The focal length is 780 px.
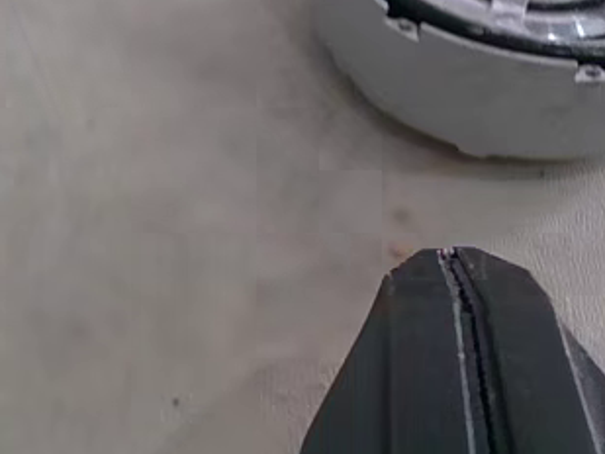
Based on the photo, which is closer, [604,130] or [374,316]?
[374,316]

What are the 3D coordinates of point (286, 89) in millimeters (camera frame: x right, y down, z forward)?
(-3, -26, 145)

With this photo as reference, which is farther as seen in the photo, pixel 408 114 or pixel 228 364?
pixel 408 114

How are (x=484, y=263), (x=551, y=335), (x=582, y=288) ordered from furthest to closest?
(x=582, y=288) → (x=484, y=263) → (x=551, y=335)

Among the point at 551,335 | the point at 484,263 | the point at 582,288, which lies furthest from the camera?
the point at 582,288

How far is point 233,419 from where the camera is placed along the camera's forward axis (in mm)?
103

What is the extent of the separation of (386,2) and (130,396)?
0.256ft

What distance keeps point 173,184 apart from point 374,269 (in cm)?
3.6

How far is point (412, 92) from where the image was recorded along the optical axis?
0.435 feet

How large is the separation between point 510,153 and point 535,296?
58 mm

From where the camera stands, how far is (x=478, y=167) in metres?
0.133

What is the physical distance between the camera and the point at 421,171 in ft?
0.434

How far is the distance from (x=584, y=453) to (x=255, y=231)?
0.237ft

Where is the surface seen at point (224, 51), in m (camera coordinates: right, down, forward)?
(-0.015, -0.034, 0.151)

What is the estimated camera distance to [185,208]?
0.125 metres

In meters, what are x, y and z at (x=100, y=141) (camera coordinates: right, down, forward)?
(-0.034, -0.015, 0.134)

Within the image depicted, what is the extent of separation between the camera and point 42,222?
0.123 metres

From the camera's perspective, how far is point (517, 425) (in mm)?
61

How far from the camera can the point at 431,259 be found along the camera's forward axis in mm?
97

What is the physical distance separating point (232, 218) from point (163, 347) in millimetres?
25

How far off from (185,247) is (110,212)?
0.046 feet

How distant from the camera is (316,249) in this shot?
0.396ft

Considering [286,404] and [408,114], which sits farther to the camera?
[408,114]
